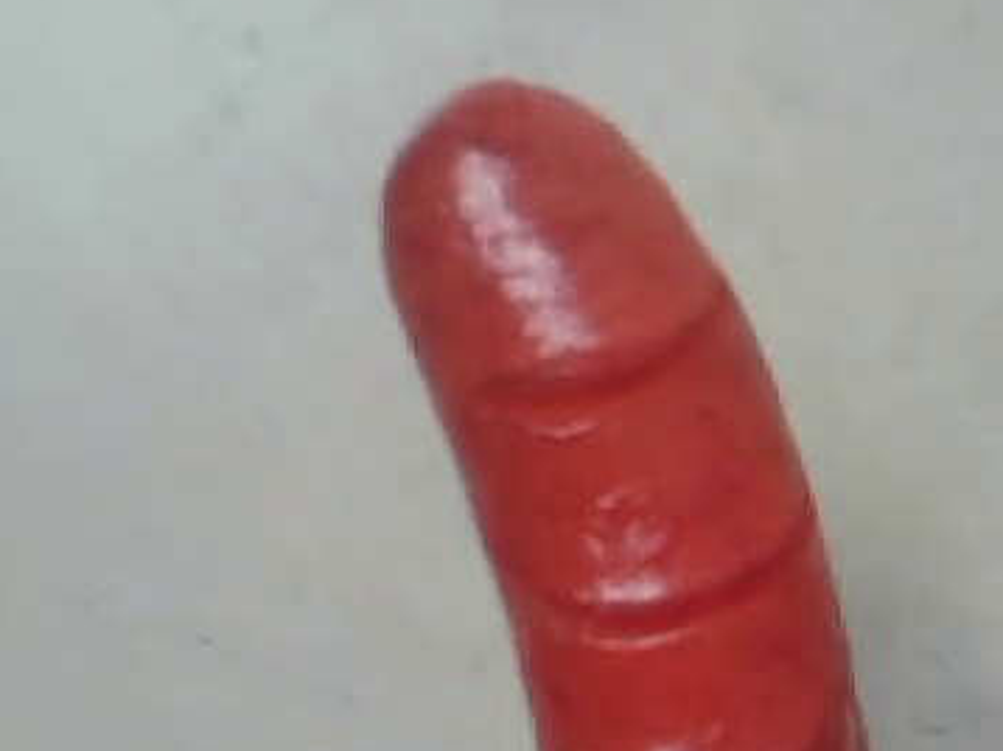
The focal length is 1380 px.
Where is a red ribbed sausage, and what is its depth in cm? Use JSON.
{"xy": [603, 388], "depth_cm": 9.8}
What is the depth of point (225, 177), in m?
0.199
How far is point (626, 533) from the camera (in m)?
0.099
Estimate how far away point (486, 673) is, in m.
0.206
